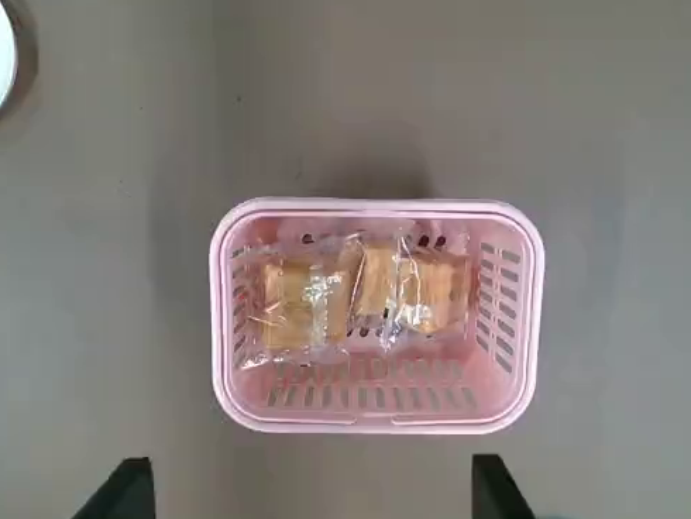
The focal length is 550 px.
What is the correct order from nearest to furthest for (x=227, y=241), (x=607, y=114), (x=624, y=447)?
(x=227, y=241), (x=607, y=114), (x=624, y=447)

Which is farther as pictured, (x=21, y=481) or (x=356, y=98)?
(x=21, y=481)

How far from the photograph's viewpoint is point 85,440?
0.630 metres

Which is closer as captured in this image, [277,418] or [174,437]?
[277,418]

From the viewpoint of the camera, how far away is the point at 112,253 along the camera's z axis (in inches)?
23.58

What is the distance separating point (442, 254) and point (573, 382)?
0.239 m

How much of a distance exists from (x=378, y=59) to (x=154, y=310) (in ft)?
1.192

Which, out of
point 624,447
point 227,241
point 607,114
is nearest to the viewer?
point 227,241

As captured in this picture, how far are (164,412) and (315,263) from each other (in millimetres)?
286

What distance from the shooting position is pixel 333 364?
519mm

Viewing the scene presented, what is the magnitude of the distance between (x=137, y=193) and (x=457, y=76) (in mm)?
361

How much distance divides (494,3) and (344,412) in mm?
429

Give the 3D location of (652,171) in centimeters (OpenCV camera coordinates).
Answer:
(32.6, -9.4, 57.7)

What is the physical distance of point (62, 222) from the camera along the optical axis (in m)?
0.595

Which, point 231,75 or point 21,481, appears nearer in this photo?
point 231,75

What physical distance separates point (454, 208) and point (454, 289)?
0.462 ft

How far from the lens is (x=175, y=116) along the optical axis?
578 mm

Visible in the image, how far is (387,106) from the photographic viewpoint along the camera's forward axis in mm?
572

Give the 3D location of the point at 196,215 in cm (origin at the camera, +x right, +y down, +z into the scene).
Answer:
(-16.1, -4.8, 59.2)

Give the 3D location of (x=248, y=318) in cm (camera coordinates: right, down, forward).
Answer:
(-8.6, 5.2, 48.5)

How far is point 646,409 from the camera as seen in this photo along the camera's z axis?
24.16 inches

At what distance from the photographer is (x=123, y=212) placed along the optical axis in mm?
593

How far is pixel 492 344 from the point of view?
0.480 metres
